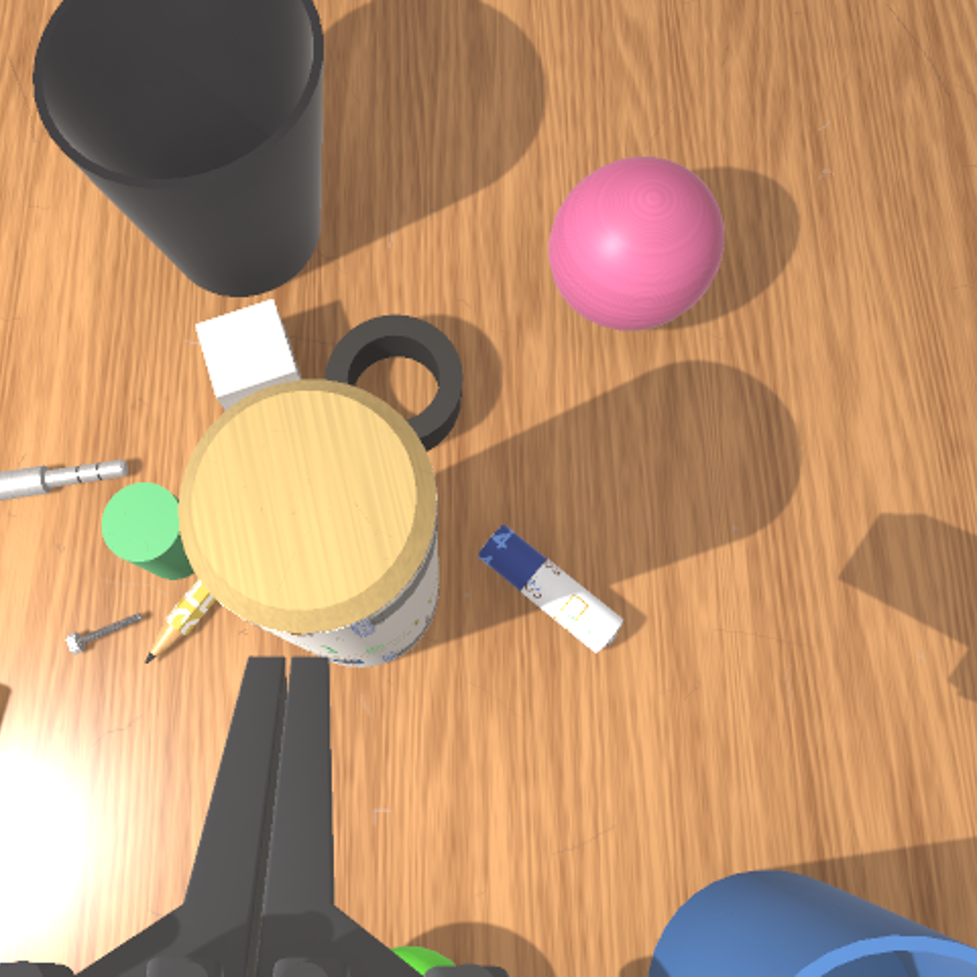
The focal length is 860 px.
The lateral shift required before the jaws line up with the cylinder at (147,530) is 5.7 centimetres to the left.
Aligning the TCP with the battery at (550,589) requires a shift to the right.
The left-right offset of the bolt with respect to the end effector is 8.8 centimetres to the left.
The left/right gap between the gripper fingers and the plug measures 11.2 centimetres to the left.
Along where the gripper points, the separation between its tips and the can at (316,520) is 4.9 centimetres.
